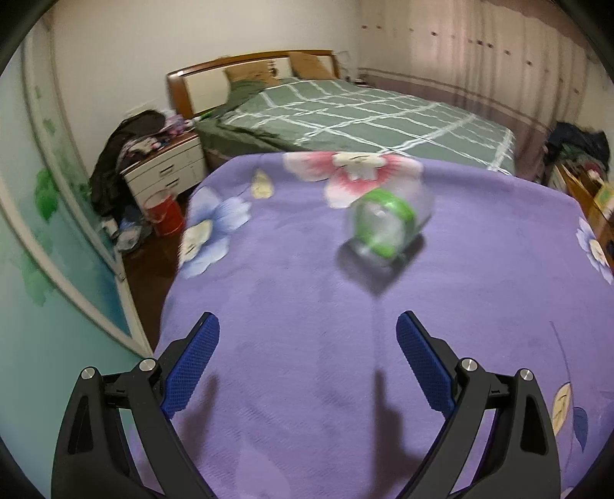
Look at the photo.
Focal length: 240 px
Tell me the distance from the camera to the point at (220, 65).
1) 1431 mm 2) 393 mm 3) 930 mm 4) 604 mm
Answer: 1)
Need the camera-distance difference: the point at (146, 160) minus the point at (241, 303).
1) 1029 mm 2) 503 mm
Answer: 1)
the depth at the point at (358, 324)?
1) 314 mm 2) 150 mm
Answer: 2)
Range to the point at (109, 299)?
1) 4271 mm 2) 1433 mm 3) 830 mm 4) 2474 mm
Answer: 3)
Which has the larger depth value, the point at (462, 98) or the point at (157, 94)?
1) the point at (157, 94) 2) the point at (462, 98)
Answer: 2)
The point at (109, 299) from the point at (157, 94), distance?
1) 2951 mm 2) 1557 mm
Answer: 2)
